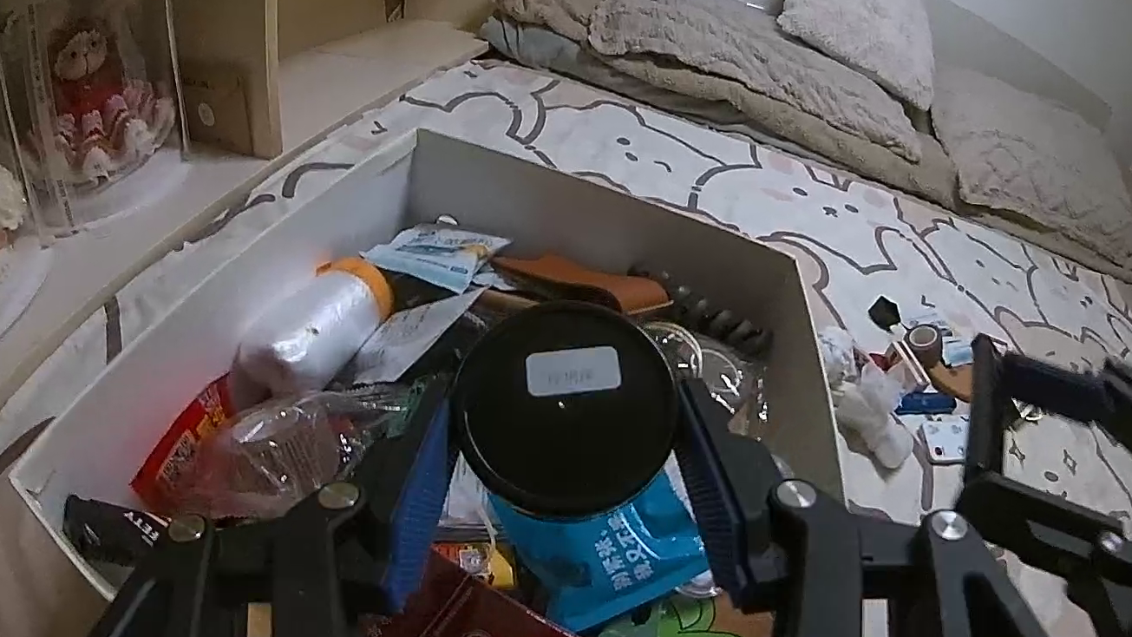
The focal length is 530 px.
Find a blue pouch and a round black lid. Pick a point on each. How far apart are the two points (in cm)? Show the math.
Blue pouch: pixel (618, 561), depth ≈ 15.4 cm
Round black lid: pixel (565, 400), depth ≈ 10.9 cm
Offset across the image ≈ 7.2 cm
Depth offset = 15.4 − 10.9 = 4.5 cm
Distance = √(offset across the image² + depth offset²) = √(7.2² + 4.5²) = 8.5 cm
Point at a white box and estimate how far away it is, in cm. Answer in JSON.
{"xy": [425, 177], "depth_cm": 34.9}
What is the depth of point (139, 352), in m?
0.141
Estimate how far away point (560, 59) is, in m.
0.882
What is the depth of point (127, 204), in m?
0.336
